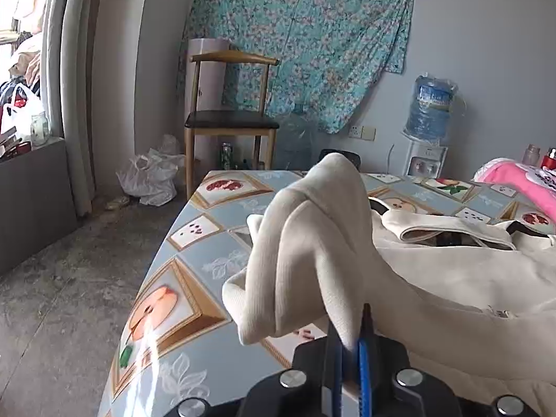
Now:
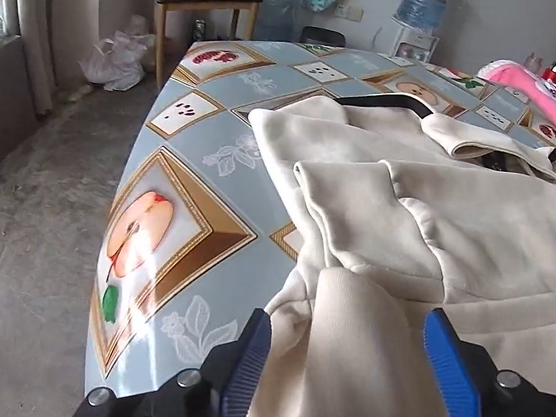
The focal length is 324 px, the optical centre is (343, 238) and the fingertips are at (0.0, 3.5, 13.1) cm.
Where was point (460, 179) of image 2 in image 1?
[401, 256]
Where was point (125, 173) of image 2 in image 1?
[147, 275]
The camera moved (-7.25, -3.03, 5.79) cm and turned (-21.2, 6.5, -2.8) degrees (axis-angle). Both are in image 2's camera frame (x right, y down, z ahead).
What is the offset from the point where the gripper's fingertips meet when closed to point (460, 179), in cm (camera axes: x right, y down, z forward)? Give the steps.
In image 1: (401, 256)
Lens distortion: small
Corrected for the turn = (401, 256) rotated by (21.2, -6.5, 2.8) degrees = (367, 135)
Disparity in x = 367 − 460 = -93 px
Pixels from centre = 367 − 343 = 24 px
Depth = (focal length × move right − pixels from centre × move ahead) / disparity = (324 × (-7.25) − 24 × 5.79) / (-93) = (-2349 − 138.96) / (-93) = -2487.96 / (-93) = 26.8 cm
Right of the camera ≈ 10.3 cm
Down from the camera ≈ -5.1 cm
Offset = (right, down, depth) − fingertips = (10.3, -5.1, 26.8) − (0.0, 3.5, 13.1) = (10.3, -8.6, 13.7) cm
Is that point where the fingertips would close? no
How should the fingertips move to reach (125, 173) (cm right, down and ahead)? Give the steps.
In image 1: (147, 275)
Lens distortion: too large to triangulate
Depth by eye ≈ 23.7 cm
Right of the camera ≈ -19.4 cm
Down from the camera ≈ -5.7 cm
Offset = (right, down, depth) − fingertips = (-19.4, -5.7, 23.7) − (0.0, 3.5, 13.1) = (-19.4, -9.2, 10.6) cm
Is that point where the fingertips would close? no
